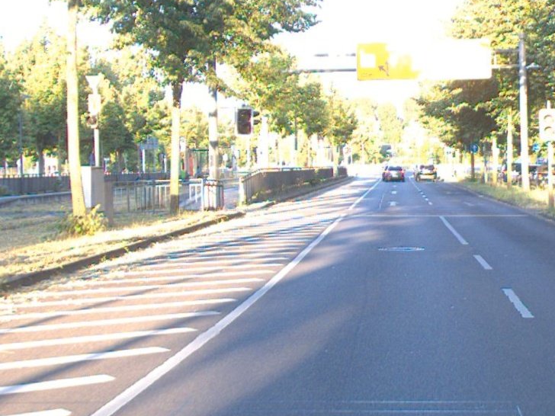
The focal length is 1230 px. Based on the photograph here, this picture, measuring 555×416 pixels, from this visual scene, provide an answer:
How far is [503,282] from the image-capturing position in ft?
51.1

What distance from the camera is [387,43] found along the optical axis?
191 feet

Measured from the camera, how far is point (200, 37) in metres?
32.3

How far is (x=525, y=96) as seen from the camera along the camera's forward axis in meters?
62.9

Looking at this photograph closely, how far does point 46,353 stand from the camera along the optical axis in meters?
10.2

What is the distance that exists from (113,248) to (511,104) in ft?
148

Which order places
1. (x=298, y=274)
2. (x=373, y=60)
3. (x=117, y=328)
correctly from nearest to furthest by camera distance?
(x=117, y=328), (x=298, y=274), (x=373, y=60)

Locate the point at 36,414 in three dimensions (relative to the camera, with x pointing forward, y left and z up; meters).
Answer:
(7.78, 1.44, -1.19)

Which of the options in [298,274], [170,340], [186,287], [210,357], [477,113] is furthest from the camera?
[477,113]

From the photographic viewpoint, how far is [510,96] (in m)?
63.2

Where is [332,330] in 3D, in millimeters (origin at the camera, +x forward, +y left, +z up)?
(11124, -496, -1049)

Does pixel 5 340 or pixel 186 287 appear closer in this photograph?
pixel 5 340

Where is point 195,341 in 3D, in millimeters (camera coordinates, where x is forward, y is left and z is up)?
(10716, 683, -1081)

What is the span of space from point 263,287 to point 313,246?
7.60m

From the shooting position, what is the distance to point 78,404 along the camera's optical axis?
809cm

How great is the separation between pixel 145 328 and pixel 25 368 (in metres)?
2.40

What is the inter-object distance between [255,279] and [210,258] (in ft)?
11.4

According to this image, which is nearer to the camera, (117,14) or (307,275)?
(307,275)

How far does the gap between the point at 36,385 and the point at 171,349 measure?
5.78 feet

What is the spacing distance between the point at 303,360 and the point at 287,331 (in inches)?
66.4

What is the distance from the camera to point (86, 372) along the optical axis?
30.4ft

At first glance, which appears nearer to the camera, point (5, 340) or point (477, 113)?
point (5, 340)

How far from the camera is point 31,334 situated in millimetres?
11538
